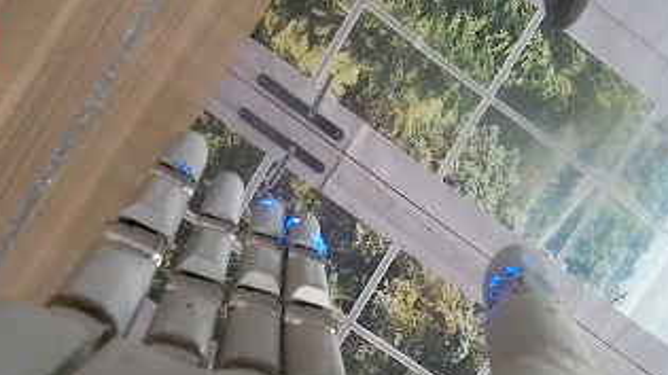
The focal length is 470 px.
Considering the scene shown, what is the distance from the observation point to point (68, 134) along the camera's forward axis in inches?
13.22

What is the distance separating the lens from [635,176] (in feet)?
2.082

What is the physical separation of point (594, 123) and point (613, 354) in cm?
29.1

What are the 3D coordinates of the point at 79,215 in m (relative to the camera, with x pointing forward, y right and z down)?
(0.426, -0.229, 0.025)

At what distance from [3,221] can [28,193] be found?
23 mm

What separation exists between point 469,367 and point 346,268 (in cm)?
21.3

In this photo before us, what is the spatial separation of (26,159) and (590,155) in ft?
2.043

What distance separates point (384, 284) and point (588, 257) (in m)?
0.276

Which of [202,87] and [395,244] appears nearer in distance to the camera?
[202,87]

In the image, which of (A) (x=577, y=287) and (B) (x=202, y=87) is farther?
(A) (x=577, y=287)

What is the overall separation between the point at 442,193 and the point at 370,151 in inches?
4.22

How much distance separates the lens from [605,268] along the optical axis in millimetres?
633

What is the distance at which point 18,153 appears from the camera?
294 mm

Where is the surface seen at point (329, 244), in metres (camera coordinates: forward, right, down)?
(0.612, -0.006, 0.071)

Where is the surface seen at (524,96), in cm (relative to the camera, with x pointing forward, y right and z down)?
(63.0, 24.4, -10.3)

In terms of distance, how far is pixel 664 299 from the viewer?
0.636 m

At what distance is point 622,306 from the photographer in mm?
634

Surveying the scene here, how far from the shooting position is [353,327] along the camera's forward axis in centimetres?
61.4

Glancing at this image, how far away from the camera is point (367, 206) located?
61.6 centimetres

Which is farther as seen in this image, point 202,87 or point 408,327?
point 408,327

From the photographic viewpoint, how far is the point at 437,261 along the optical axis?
2.041 ft
